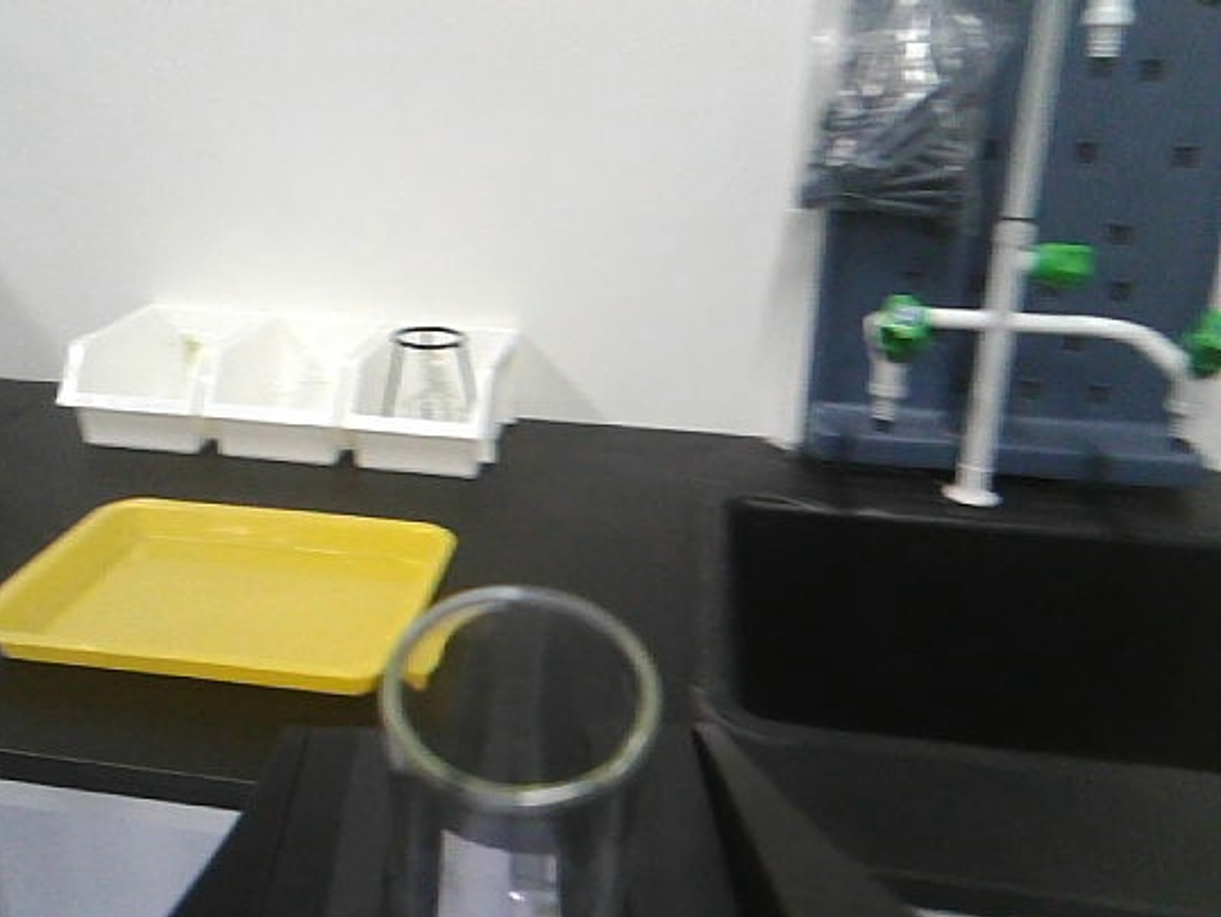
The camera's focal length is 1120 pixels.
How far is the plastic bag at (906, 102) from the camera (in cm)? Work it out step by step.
Physical size ~ 14.2 cm
Opposite edges: (840, 86), (983, 121)
Apparent size = sqrt((983 - 840)**2 + (121 - 86)**2) = 147 px
Depth = focal length * physical size / apparent size = 1120 * 14.2 / 147 = 108.2 cm
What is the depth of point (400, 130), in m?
1.283
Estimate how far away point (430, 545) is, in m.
0.998
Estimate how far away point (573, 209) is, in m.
1.283
